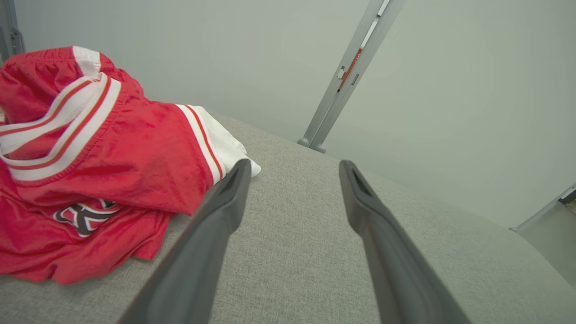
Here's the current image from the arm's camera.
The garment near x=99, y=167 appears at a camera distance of 16.1cm.
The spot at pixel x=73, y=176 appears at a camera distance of 16.4cm.
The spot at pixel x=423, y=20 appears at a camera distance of 55.9cm.
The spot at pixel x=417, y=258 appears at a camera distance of 6.1cm.
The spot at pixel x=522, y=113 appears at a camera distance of 65.5cm.
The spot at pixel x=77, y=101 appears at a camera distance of 17.0cm.
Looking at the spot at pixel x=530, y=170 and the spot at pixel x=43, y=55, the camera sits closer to the spot at pixel x=43, y=55.
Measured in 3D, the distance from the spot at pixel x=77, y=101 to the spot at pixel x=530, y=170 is 121.1cm.
